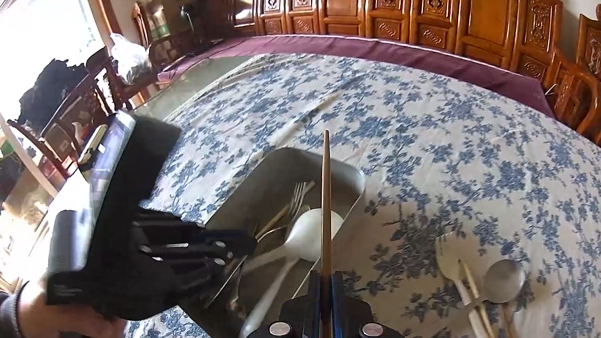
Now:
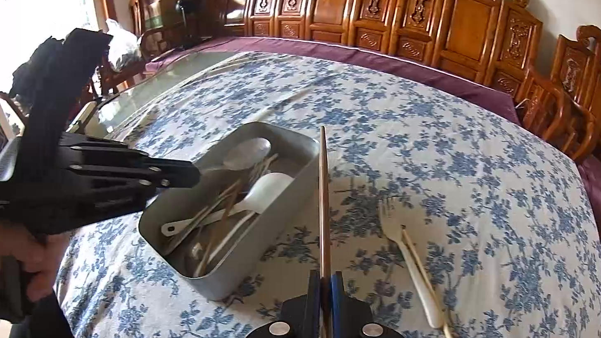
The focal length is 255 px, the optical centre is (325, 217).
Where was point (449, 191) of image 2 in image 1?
[501, 212]
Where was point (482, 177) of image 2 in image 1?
[531, 191]
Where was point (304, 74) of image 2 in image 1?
[328, 76]
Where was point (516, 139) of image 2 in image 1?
[557, 137]
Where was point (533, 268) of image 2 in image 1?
[580, 291]
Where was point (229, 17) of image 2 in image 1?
[237, 17]
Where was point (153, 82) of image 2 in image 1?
[166, 95]
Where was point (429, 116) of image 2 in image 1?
[470, 119]
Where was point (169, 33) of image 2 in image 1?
[177, 40]
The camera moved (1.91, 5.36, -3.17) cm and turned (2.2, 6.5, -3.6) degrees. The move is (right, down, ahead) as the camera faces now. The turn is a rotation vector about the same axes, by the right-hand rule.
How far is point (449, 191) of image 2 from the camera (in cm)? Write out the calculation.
Same point in image 1: (501, 212)
Lens distortion: too large to triangulate
Estimated depth ≈ 32.2 cm
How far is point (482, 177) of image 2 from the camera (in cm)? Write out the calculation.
Same point in image 1: (531, 191)
Lens distortion: too large to triangulate
Estimated depth ≈ 34.5 cm
